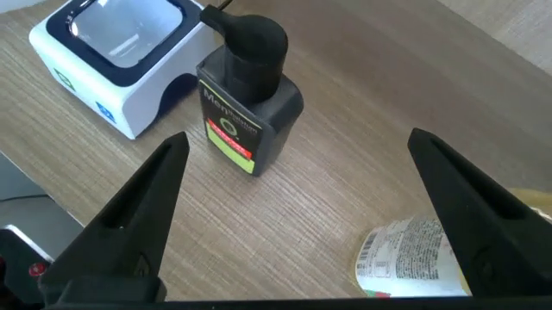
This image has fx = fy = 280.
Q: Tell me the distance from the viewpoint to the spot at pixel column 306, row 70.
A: Roughly 30 cm.
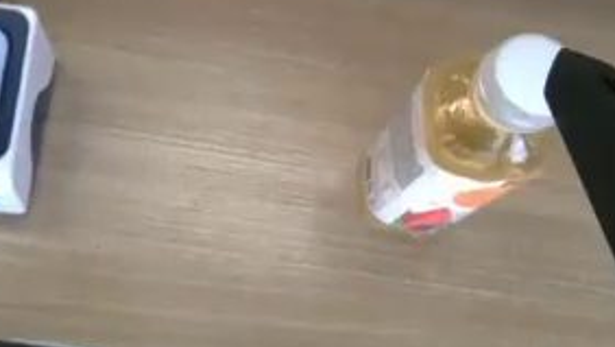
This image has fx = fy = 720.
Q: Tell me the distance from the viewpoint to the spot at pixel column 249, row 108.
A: Roughly 47 cm.
